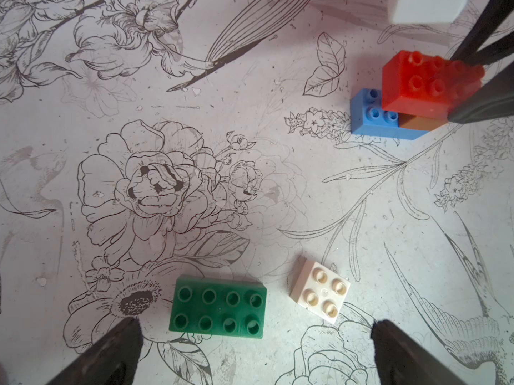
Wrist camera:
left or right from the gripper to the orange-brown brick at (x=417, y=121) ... Right
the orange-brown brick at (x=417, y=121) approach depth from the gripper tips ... 134 mm
